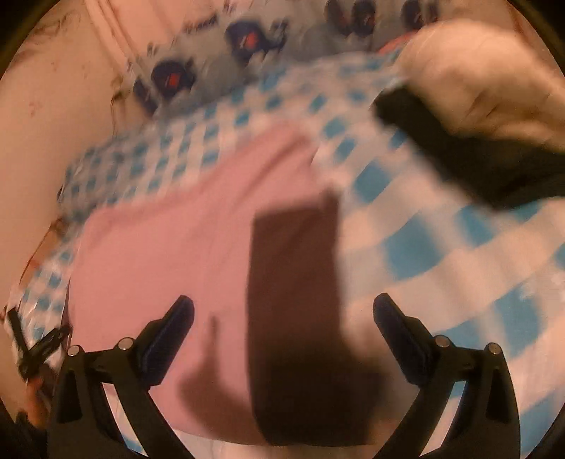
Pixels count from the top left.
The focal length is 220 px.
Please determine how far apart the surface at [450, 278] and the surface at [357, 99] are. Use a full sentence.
The real-world distance between the surface at [450, 278] and the surface at [357, 99] is approximately 48.7 centimeters.
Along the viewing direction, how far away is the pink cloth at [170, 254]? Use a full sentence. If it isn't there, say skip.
The estimated depth of the pink cloth at [170, 254] from the camera is 30.7 centimeters.
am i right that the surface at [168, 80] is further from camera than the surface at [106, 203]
Yep
